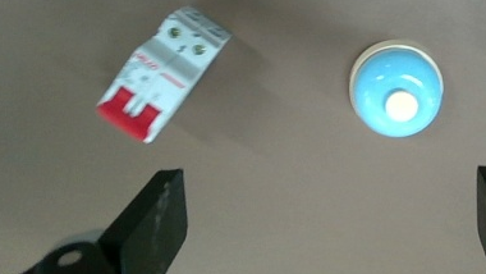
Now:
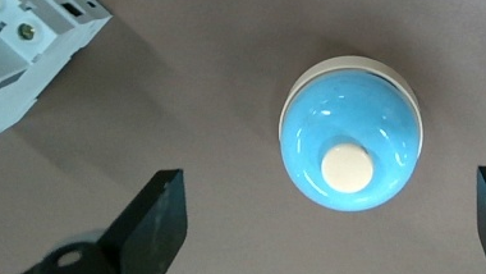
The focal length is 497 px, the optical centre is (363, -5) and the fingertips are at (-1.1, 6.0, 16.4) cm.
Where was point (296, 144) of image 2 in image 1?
[366, 99]
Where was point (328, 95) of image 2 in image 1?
[380, 66]
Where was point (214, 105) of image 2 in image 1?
[303, 85]
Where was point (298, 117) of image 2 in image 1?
[365, 82]
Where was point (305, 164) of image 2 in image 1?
[374, 110]
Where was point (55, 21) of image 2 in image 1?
[212, 41]
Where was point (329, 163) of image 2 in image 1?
[390, 105]
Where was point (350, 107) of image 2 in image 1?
[396, 71]
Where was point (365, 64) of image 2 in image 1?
[399, 44]
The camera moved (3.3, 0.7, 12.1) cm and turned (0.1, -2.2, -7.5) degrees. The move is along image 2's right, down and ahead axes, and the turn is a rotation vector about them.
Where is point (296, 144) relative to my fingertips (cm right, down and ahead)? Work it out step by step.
Same point in image 1: (366, 99)
Lens distortion: small
Without the rotation = (366, 99) rotated by (-0.1, 2.2, 7.5) degrees = (371, 101)
Shift in x = 371 - 296 = 75 px
Pixels from centre = 371 - 363 = 8 px
Depth = (focal length · move right - pixels from centre · move ahead) / shift = (497 · 3.3 - 8 · 12.1) / 75 = (1640.1 - 96.8) / 75 = 1543.3 / 75 = 20.6 cm
Right of the camera = (x - centre x) · depth / focal length = (296 - 363) · 20.6 / 497 = -2.8 cm
Down from the camera = (y - centre y) · depth / focal length = (144 - (-5)) · 20.6 / 497 = 6.2 cm
From the fingertips = (right, down, depth) - fingertips = (-2.8, 6.2, 20.6) - (-1.1, 6.0, 16.4) = (-1.7, 0.2, 4.2) cm
Between the fingers? no
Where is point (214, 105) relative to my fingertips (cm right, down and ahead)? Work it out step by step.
Same point in image 1: (303, 85)
Lens distortion: small
Without the rotation = (303, 85) rotated by (-0.1, 2.2, 7.5) degrees = (311, 78)
Shift in x = 311 - 214 = 97 px
Pixels from centre = 311 - 363 = -52 px
Depth = (focal length · move right - pixels from centre · move ahead) / shift = (497 · 3.3 - (-52) · 12.1) / 97 = (1640.1 - (-629.2)) / 97 = 2269.3 / 97 = 23.4 cm
Right of the camera = (x - centre x) · depth / focal length = (214 - 363) · 23.4 / 497 = -7.0 cm
Down from the camera = (y - centre y) · depth / focal length = (105 - (-5)) · 23.4 / 497 = 5.2 cm
From the fingertips = (right, down, depth) - fingertips = (-7.0, 5.2, 23.4) - (-1.1, 6.0, 16.4) = (-5.9, -0.8, 7.0) cm
Between the fingers? no
